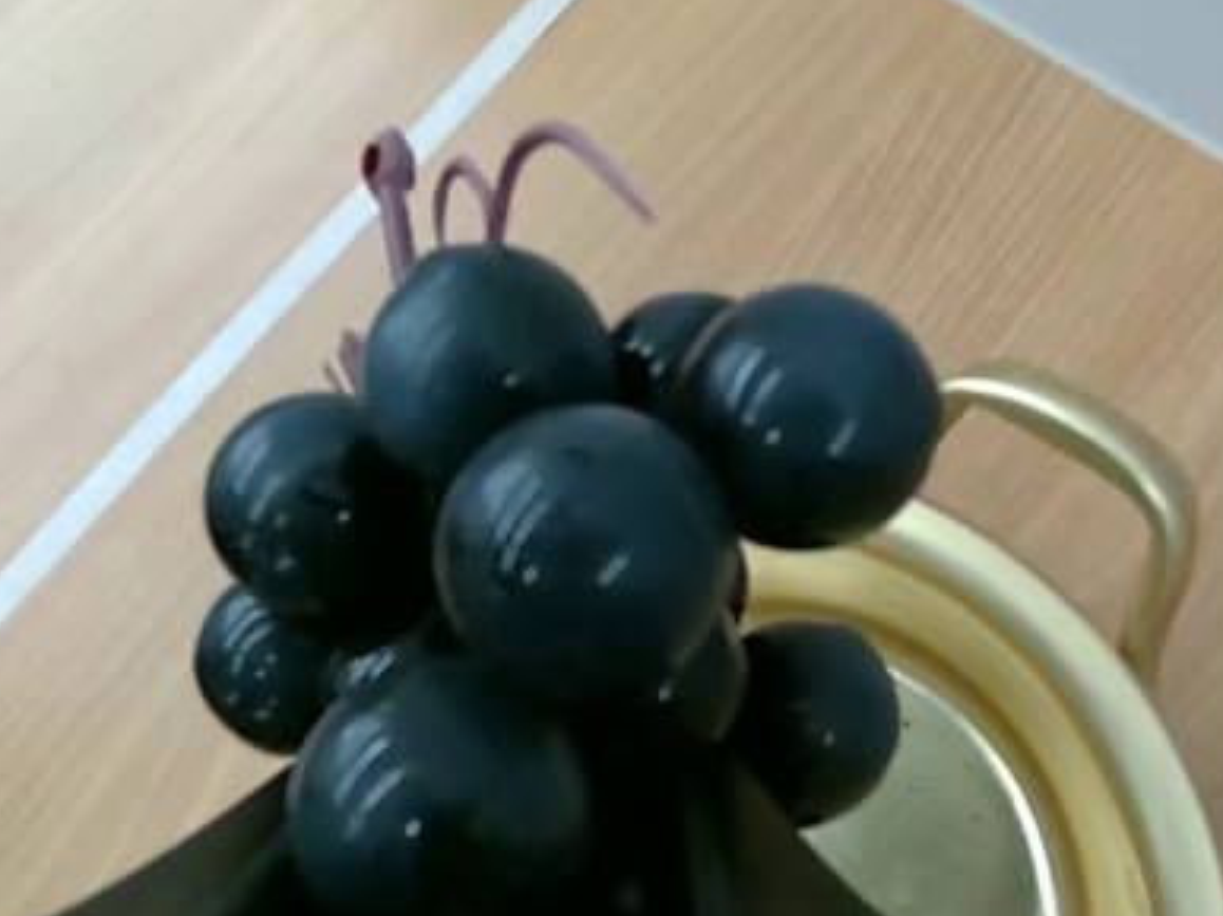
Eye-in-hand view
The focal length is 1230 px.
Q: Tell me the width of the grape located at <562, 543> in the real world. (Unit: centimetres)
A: Around 2.3 cm across.
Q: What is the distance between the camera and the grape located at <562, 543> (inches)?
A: The camera is 3.6 in from the grape located at <562, 543>.
